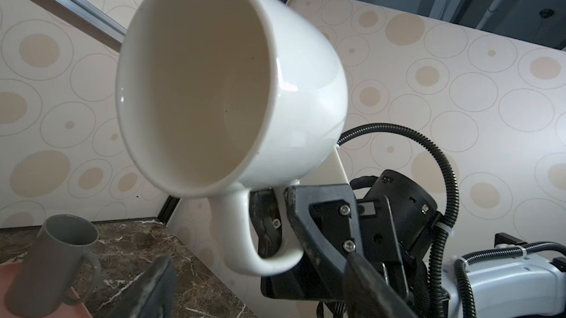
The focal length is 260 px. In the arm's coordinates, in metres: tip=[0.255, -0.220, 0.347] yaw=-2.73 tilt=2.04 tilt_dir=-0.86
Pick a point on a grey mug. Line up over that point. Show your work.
Grey mug: pixel (59, 251)
Going straight down, the gripper lands: below the picture
Error right in the picture ~ -0.198 m
Error up in the picture ~ 0.297 m
Picture right, in the arm's axes = (cos(yaw), sin(yaw)) = (cos(-2.73), sin(-2.73)) = (-0.916, -0.400)
Picture up, in the arm's axes = (-sin(yaw), cos(yaw)) = (0.400, -0.916)
Move = error right * picture right + error up * picture up = -0.198 * (-0.916, -0.400) + 0.297 * (0.400, -0.916) = (0.300, -0.193) m
New position = tip + move = (0.255, -0.220) + (0.300, -0.193) = (0.555, -0.413) m
Distance to move = sqrt(0.300**2 + (-0.193)**2) = 0.357 m
Lined up before the move (within 0.02 m)? 0.357 >= 0.02, so no
